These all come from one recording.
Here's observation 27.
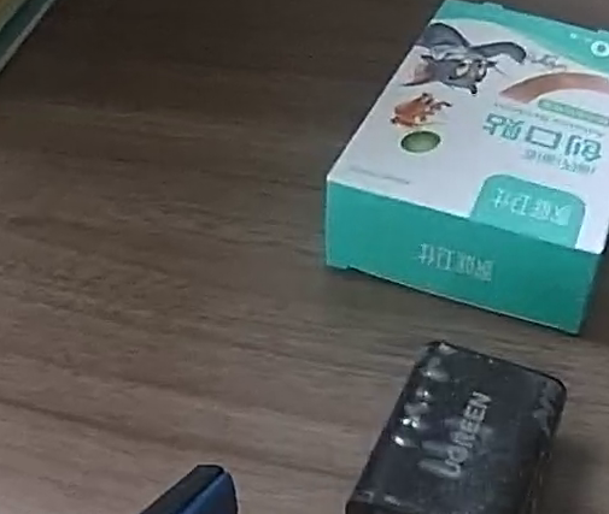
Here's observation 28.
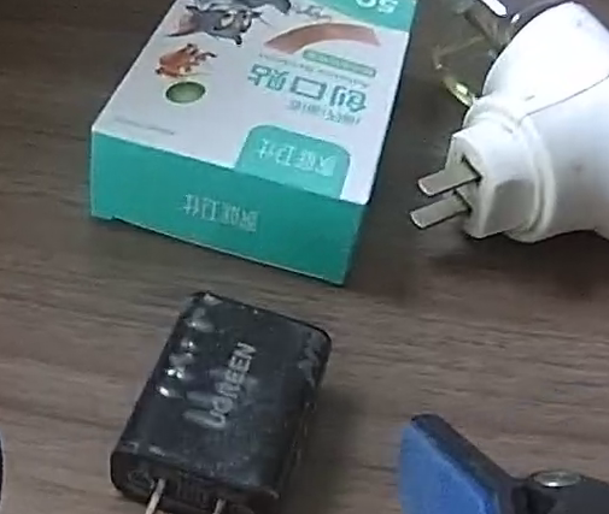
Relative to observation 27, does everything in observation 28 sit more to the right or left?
left
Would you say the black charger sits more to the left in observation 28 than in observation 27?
yes
